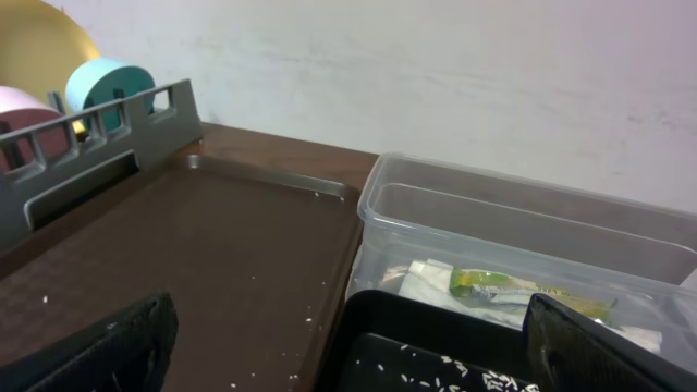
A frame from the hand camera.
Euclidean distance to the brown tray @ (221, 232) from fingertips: 32.4 cm
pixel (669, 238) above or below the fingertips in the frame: above
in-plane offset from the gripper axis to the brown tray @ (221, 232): 13.8 cm to the left, then 12.8 cm down
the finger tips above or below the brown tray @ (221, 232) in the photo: below
